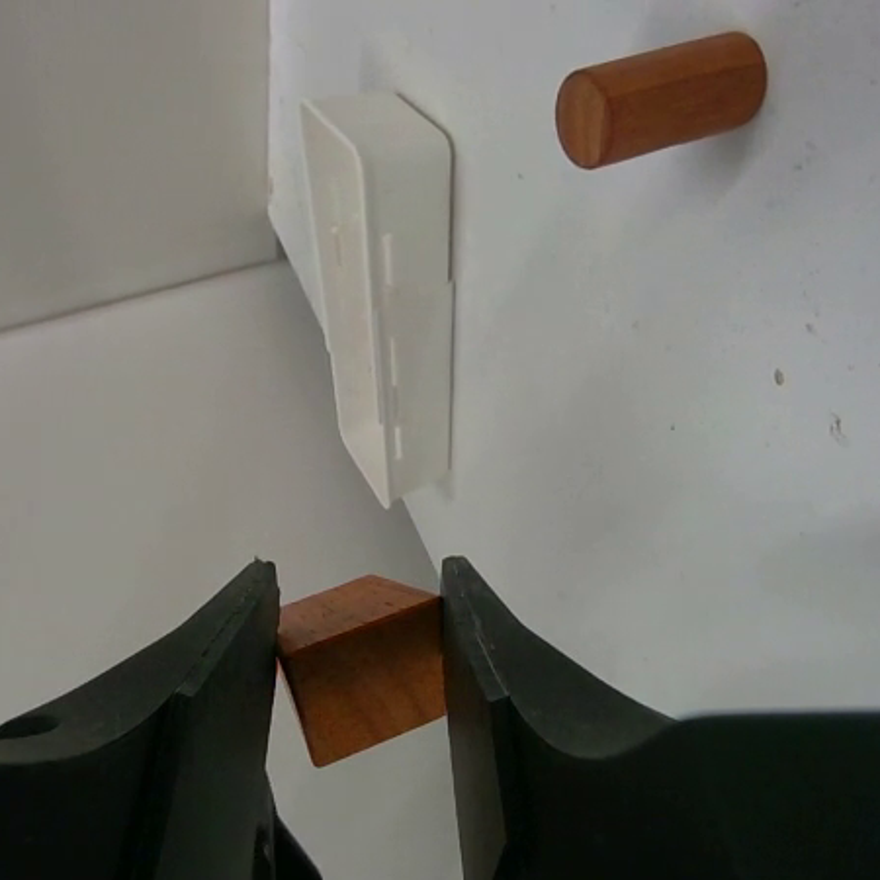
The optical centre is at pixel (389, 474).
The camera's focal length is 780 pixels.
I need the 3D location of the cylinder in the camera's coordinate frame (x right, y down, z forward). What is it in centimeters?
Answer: [7.1, -10.7, 22.2]
